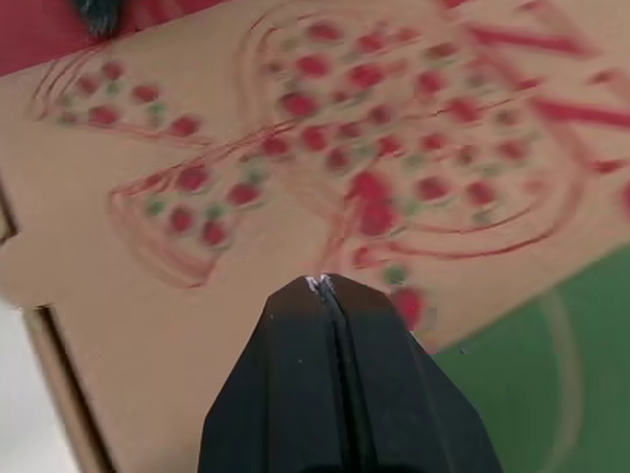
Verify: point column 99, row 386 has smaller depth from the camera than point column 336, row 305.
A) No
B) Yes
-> A
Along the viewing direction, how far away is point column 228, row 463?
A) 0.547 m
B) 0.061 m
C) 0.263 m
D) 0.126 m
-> B
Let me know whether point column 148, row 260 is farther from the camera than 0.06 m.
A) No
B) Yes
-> B
